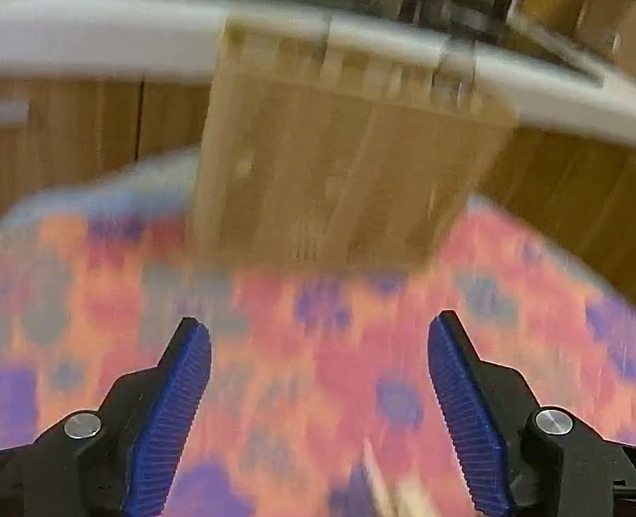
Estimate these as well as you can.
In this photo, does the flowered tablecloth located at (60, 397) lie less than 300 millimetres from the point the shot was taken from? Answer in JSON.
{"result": true}
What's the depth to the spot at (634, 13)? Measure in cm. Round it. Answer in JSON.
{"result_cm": 83}
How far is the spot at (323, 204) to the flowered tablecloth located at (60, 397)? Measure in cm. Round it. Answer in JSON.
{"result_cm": 19}
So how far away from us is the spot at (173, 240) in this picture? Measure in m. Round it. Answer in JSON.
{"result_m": 0.33}
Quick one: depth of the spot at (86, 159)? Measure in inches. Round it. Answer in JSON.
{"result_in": 17}
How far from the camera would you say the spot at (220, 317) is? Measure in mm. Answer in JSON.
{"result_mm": 296}
